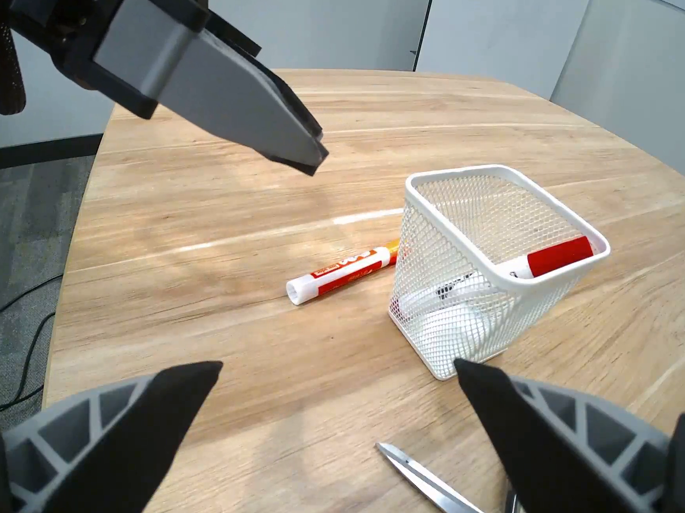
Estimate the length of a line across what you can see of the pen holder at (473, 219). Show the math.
True size: about 13.3 cm
Opposite edges: (394, 321), (540, 187)
Size in pixels = sqrt((540 - 394)^2 + (321 - 187)^2) = 198 px
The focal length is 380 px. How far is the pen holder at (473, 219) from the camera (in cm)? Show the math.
Distance = focal length * true size / size in pixels = 380 * 13.3 / 198 = 25.5 cm
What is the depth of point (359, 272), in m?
0.30
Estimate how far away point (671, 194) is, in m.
0.59
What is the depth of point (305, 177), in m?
0.42
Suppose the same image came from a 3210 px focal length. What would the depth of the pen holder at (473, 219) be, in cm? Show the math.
Distance = focal length * true size / size in pixels = 3210 * 13.3 / 198 = 215.6 cm
